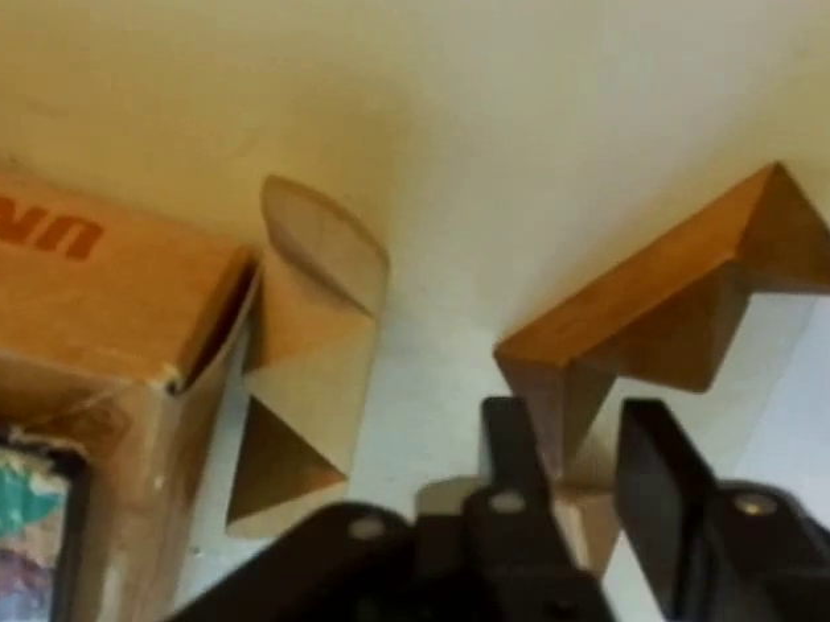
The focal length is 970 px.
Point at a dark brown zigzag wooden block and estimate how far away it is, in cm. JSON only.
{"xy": [665, 291], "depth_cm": 17.2}
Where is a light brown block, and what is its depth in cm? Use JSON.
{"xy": [320, 345], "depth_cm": 17.0}
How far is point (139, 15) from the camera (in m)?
0.166
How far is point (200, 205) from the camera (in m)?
0.183
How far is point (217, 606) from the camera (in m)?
0.104
